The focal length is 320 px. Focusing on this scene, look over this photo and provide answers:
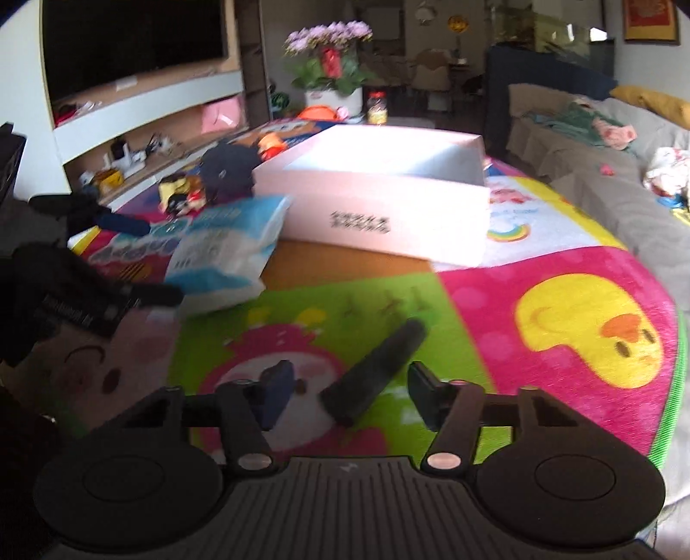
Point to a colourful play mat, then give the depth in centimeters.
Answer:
(561, 279), 22.2 centimeters

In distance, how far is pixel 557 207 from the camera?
1.040 feet

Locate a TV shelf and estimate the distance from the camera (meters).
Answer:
(142,108), 1.402 meters

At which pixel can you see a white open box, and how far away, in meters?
(387, 202), 0.237 meters

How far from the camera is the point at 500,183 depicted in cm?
37.6

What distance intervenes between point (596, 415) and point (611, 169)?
1059mm

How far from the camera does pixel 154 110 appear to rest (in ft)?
4.895

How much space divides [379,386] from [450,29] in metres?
5.714

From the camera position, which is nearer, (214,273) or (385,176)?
(214,273)

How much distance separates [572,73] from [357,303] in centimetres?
233.5

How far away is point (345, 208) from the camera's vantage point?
25.5 centimetres

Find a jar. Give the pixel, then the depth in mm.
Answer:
(378, 108), 1223 mm

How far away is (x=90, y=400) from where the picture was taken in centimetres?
15.5

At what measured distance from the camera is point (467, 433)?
0.215ft

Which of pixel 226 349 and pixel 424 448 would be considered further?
pixel 226 349

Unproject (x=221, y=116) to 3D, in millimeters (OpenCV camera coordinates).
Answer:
(-1034, -1399, 2188)

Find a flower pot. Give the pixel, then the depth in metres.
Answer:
(332, 69), 1.123 metres

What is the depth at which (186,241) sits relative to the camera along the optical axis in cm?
21.9

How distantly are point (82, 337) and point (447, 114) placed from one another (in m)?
4.161

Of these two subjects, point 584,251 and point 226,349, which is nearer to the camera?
point 226,349

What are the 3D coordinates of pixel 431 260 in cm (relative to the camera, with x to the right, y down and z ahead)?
(6.7, -2.4, 25.6)

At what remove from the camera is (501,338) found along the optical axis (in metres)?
0.186

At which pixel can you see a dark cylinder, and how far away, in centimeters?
(376, 371), 15.5 centimeters
